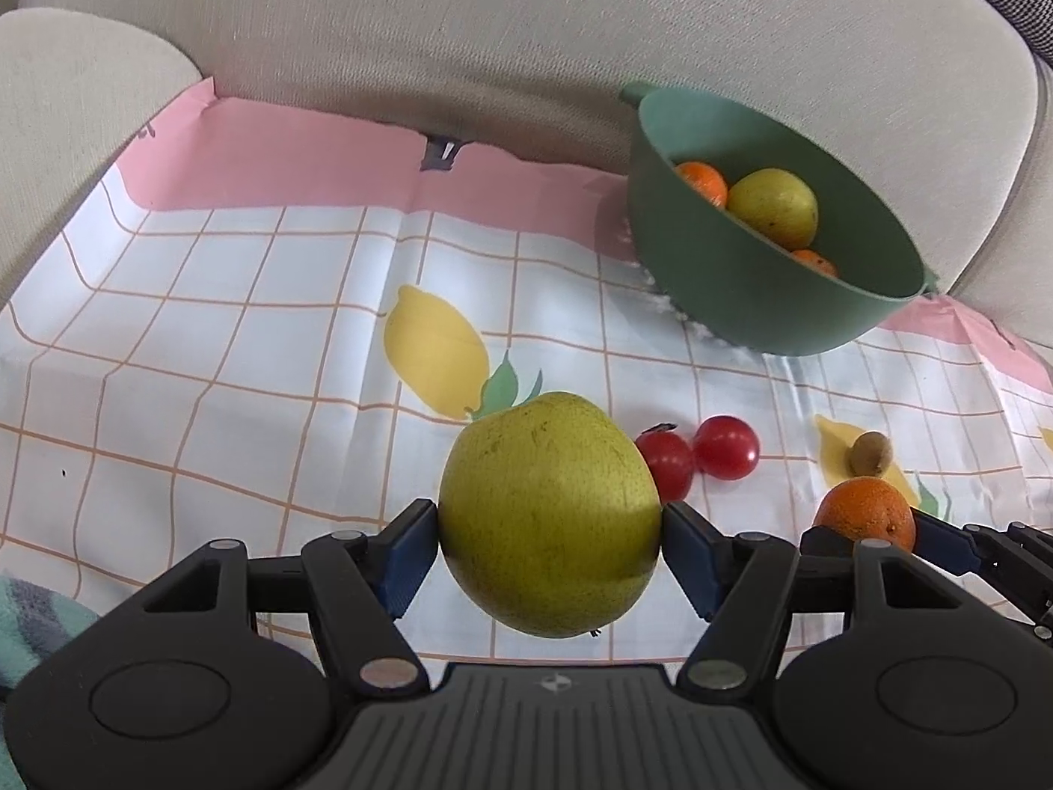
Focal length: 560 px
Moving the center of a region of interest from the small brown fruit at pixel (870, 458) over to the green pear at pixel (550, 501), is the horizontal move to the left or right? left
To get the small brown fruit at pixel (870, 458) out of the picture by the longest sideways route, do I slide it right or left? left
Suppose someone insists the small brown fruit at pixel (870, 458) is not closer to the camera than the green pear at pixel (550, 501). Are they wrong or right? right
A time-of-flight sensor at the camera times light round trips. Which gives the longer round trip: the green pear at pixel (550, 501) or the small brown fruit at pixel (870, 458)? the small brown fruit
